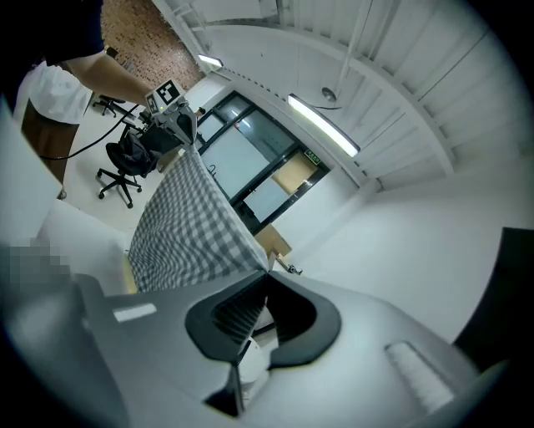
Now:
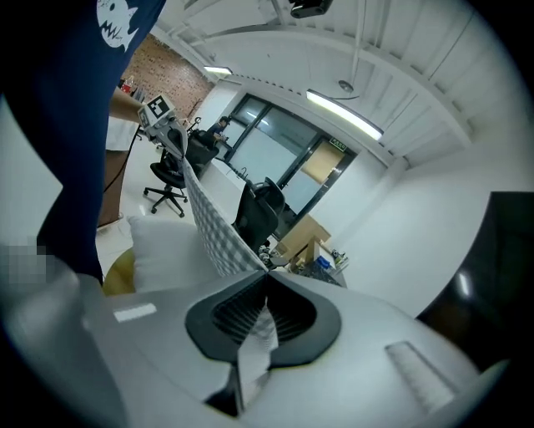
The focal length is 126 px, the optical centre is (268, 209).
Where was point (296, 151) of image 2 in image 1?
[270, 157]
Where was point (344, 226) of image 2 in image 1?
[306, 241]
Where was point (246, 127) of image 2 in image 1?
[225, 124]
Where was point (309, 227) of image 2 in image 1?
[270, 238]
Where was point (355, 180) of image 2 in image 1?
[323, 195]
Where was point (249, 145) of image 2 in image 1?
[224, 142]
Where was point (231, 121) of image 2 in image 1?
[211, 115]
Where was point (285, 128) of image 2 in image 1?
[265, 133]
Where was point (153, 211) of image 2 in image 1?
[101, 197]
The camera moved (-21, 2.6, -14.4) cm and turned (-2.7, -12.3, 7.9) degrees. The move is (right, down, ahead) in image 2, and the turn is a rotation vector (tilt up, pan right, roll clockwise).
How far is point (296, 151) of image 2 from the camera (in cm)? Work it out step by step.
Same point in image 1: (270, 157)
Lens distortion: small
Corrected for the turn = (270, 157) rotated by (2.7, 12.3, -7.9) degrees = (290, 147)
Parallax in x = 290 - 296 = -6 px, too small to triangulate
Estimated depth ~ 270.5 cm
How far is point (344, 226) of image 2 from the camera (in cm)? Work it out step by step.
Same point in image 1: (306, 241)
Lens distortion: too large to triangulate
Estimated depth ~ 196.2 cm
